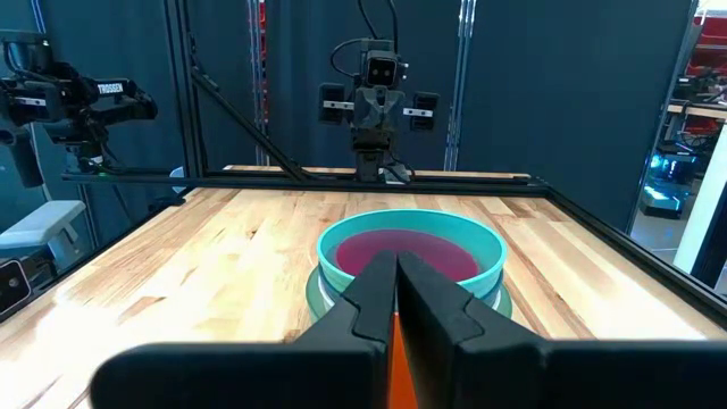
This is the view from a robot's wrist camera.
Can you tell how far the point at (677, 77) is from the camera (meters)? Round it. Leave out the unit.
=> 1.4
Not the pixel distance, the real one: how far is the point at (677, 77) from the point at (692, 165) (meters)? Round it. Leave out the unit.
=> 1.8
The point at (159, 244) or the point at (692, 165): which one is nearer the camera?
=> point at (159, 244)
